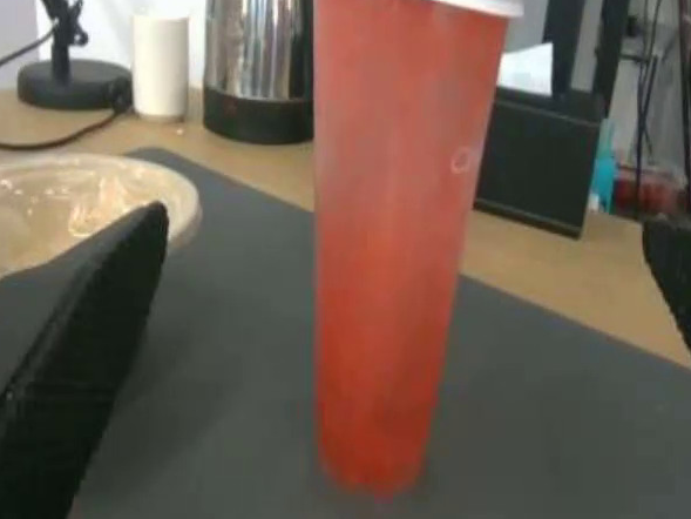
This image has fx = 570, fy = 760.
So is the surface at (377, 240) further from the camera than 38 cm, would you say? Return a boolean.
False
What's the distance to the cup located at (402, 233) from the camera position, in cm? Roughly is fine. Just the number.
23
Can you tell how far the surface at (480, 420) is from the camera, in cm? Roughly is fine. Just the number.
33
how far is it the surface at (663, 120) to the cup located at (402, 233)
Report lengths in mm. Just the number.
2656
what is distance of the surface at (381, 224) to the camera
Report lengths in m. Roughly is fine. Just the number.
0.23
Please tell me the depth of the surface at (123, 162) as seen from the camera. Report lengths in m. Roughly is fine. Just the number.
0.38
